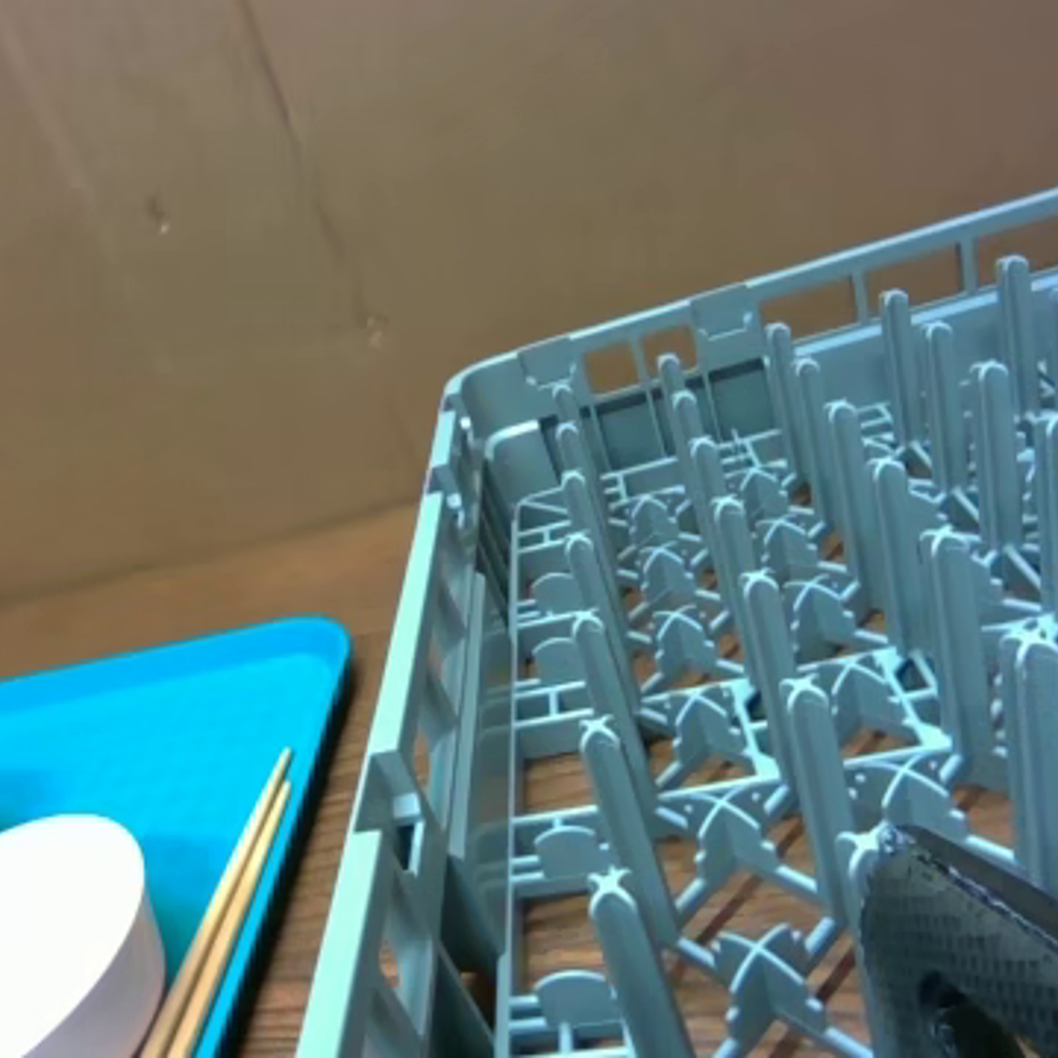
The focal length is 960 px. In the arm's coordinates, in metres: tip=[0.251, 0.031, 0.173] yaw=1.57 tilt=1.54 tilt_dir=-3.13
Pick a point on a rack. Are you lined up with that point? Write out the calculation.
Rack: at (886, 592)
Spot straight below the gripper: below the picture
Offset right in the picture ≈ 0.128 m
Offset up in the picture ≈ 0.222 m
Picture right, in the arm's axes = (cos(yaw), sin(yaw)) = (cos(1.57), sin(1.57)) = (0.001, 1.000)
Picture up, in the arm's axes = (-sin(yaw), cos(yaw)) = (-1.000, 0.001)
Move = offset right · picture right + offset up · picture up = 0.128 · (0.001, 1.000) + 0.222 · (-1.000, 0.001) = (-0.222, 0.128) m
Target = tip + move = (0.251, 0.031) + (-0.222, 0.128) = (0.029, 0.159) m
Length of the move = √((-0.222)² + 0.128²) = 0.256 m
Lined up (within 0.02 m)? 0.256 ≥ 0.02, so no
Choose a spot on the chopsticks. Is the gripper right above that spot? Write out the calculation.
Chopsticks: at (242, 886)
Spot straight below the gripper: below the picture
Offset right in the picture ≈ -0.130 m
Offset up in the picture ≈ 0.199 m
Picture right, in the arm's axes = (cos(yaw), sin(yaw)) = (cos(1.57), sin(1.57)) = (0.001, 1.000)
Picture up, in the arm's axes = (-sin(yaw), cos(yaw)) = (-1.000, 0.001)
Move = offset right · picture right + offset up · picture up = -0.130 · (0.001, 1.000) + 0.199 · (-1.000, 0.001) = (-0.199, -0.130) m
Target = tip + move = (0.251, 0.031) + (-0.199, -0.130) = (0.052, -0.099) m
Length of the move = √((-0.199)² + (-0.130)²) = 0.238 m
Lined up (within 0.02 m)? 0.238 ≥ 0.02, so no
